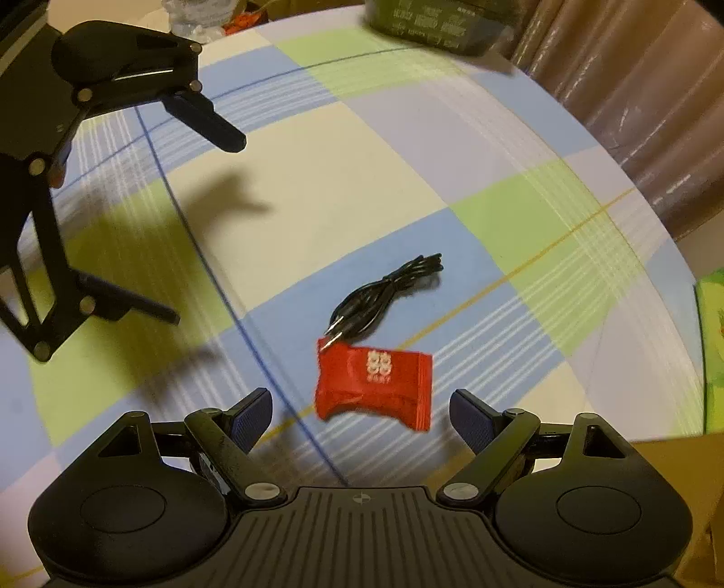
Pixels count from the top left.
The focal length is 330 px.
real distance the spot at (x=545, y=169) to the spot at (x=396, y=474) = 11.7 inches
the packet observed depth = 7.2 inches
